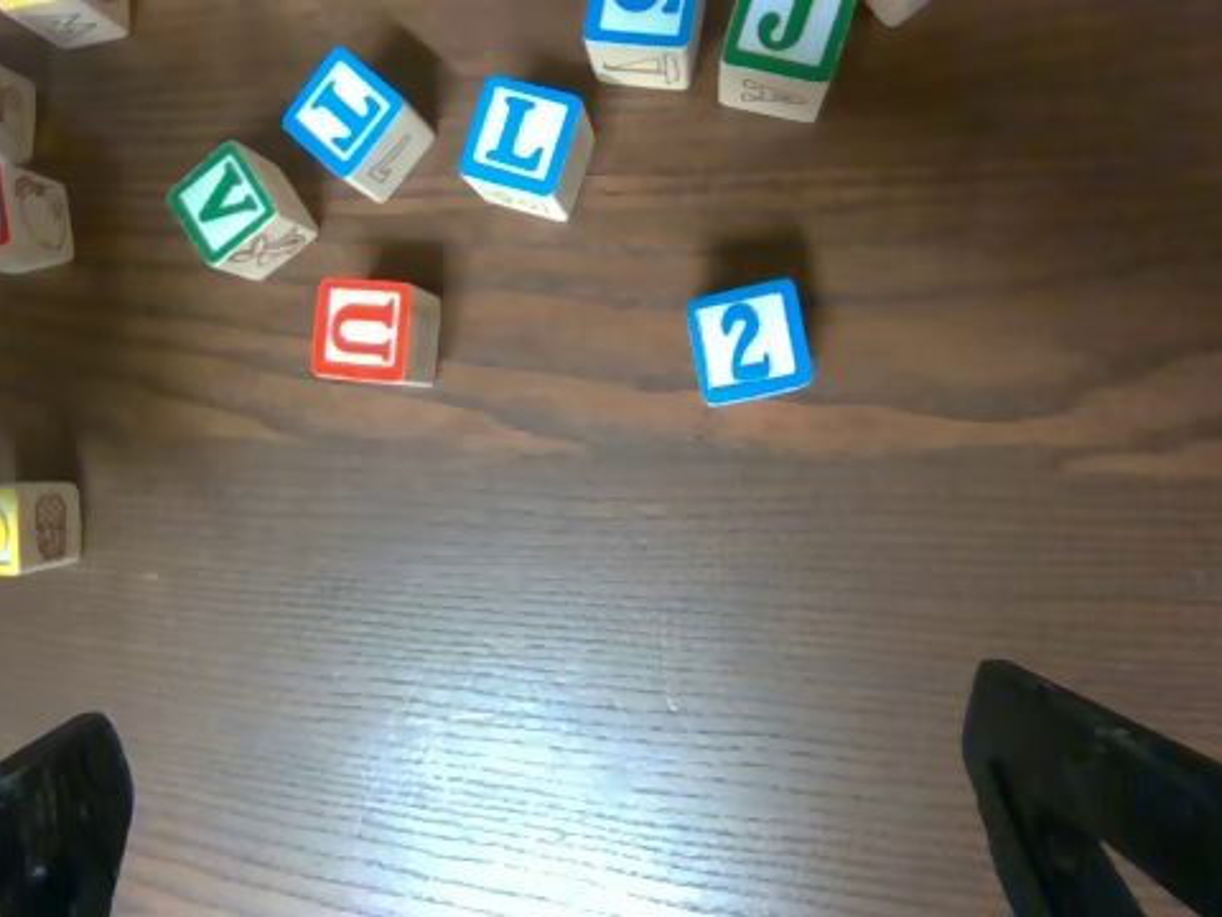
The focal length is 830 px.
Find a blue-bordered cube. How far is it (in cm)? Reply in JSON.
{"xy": [754, 360], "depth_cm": 22.5}
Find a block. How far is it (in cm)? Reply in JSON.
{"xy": [352, 123], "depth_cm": 24.8}
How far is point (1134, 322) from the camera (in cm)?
23.1
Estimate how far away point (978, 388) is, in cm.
24.1
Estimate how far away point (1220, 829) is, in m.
0.061
